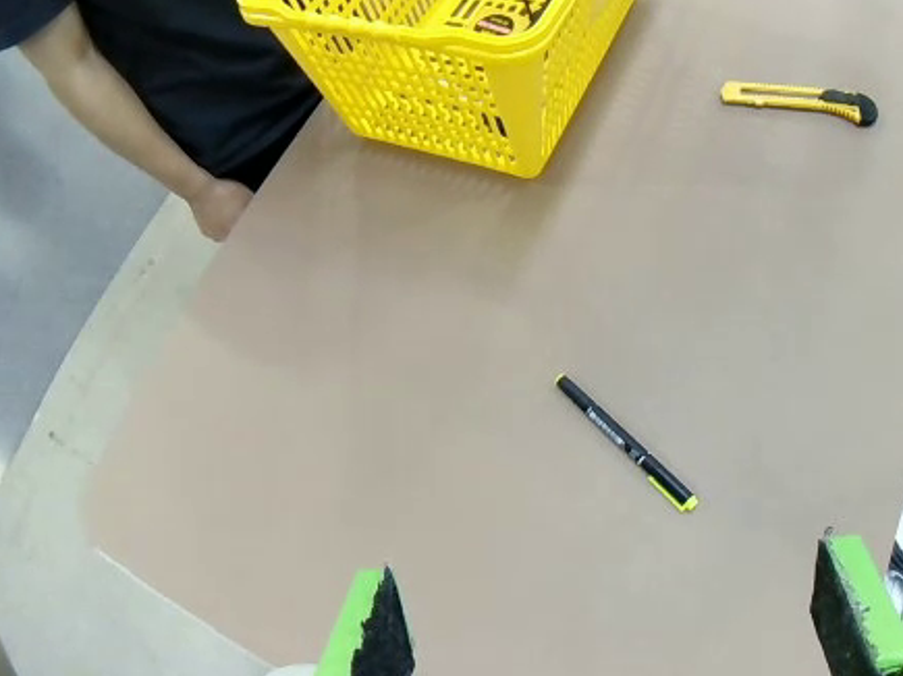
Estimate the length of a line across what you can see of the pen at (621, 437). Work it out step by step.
True size ≈ 13.3 cm
Opposite edges: (559, 375), (692, 507)
Size in the image = sqrt((692 - 559)^2 + (507 - 375)^2) = 187 px
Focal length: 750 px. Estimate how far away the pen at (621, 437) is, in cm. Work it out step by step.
Depth = focal length * true size / size in the image = 750 * 13.3 / 187 = 53.3 cm
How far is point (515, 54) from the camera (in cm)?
44.2
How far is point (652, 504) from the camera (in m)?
0.500
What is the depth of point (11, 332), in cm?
172.2
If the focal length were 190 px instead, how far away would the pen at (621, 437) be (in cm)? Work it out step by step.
Depth = focal length * true size / size in the image = 190 * 13.3 / 187 = 13.5 cm
